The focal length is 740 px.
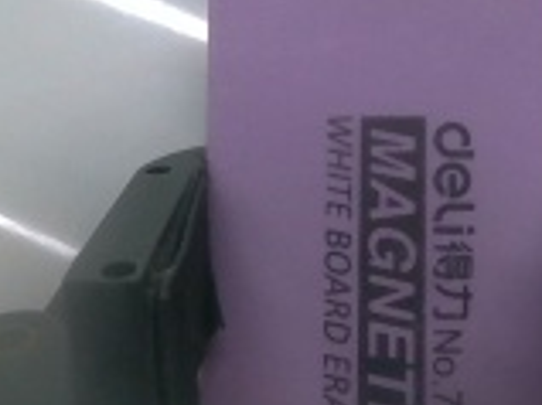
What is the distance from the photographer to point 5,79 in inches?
4.97

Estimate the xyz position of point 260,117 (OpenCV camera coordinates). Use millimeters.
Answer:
(-1, -10, 88)

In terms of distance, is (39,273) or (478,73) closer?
(478,73)

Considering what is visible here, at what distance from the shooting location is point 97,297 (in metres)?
0.068

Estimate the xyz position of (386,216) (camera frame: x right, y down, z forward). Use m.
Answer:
(0.014, 0.002, 0.086)

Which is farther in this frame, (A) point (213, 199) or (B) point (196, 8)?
(B) point (196, 8)

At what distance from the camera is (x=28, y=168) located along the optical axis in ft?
0.409

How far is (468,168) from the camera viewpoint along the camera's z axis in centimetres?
8.5

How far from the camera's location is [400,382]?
3.46 inches

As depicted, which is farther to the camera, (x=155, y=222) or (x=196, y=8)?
(x=196, y=8)

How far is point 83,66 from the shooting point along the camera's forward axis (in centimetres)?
12.6

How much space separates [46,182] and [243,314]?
0.166ft

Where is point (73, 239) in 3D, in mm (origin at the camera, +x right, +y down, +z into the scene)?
(-32, 6, 124)

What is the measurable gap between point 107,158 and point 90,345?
0.060 m

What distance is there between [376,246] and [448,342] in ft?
0.046

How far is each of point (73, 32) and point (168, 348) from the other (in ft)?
0.246

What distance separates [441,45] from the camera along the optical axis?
3.32 inches

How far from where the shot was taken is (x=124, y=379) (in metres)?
0.070

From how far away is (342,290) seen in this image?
0.088 metres

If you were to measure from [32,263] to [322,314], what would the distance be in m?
0.057
